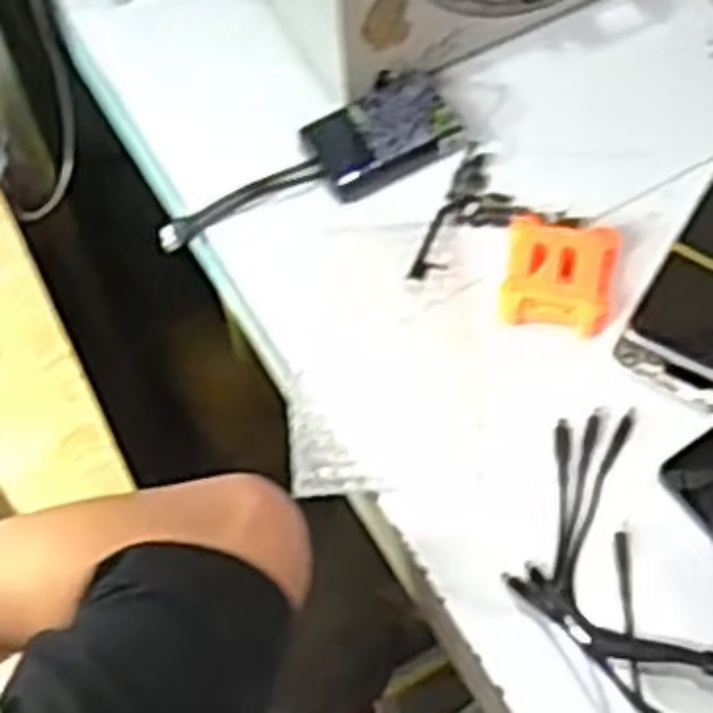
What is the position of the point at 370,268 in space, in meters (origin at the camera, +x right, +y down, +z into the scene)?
(0.009, -0.055, 0.757)

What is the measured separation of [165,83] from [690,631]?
504mm

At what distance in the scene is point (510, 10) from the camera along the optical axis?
0.802 metres

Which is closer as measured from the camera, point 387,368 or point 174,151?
point 387,368

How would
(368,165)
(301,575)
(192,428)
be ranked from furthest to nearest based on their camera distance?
(192,428) → (368,165) → (301,575)

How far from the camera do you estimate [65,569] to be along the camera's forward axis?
56.3cm

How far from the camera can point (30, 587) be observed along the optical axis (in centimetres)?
55.9

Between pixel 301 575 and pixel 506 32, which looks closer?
pixel 301 575

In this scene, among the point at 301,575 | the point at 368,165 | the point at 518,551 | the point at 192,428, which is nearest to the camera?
the point at 301,575

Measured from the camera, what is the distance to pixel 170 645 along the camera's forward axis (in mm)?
499

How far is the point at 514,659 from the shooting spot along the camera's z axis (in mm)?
649

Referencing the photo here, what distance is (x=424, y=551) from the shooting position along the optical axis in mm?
678

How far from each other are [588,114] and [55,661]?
0.516 meters

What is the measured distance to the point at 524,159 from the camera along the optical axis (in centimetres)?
80.3

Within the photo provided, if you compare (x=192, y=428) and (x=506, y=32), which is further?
(x=192, y=428)

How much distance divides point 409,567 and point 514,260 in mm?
197

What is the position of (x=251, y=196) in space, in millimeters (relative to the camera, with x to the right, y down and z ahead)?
(-69, -105, 790)

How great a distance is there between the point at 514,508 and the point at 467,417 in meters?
0.063

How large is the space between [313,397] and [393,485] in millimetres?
73

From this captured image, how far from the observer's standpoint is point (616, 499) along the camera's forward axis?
68.4 cm

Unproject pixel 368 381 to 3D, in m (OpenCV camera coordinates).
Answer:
(0.007, 0.015, 0.725)

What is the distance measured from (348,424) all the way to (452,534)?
0.295ft

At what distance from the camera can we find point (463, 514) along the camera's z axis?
2.256ft
